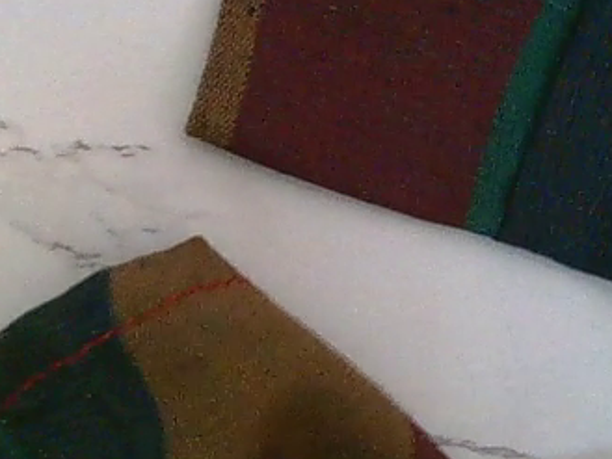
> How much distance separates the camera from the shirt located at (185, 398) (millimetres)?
88 mm.
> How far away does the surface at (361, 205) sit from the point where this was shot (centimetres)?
10.3 cm.
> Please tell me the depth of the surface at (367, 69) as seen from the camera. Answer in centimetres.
10.3 cm.
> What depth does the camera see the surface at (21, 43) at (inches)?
3.5 in.
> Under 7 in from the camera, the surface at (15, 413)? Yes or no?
Yes.
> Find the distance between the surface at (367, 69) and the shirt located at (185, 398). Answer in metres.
0.051 m.
